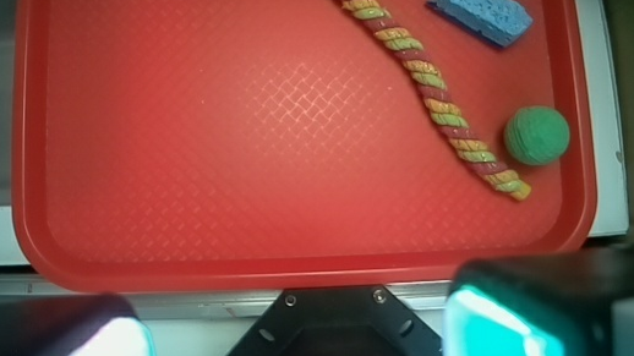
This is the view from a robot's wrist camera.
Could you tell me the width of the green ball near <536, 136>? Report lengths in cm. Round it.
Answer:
4cm
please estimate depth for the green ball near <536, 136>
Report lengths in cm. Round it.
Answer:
26cm
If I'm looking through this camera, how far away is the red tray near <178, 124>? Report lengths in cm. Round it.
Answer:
29cm
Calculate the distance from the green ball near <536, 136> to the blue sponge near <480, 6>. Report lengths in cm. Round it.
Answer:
10cm
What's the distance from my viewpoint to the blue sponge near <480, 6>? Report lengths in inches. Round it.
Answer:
11in
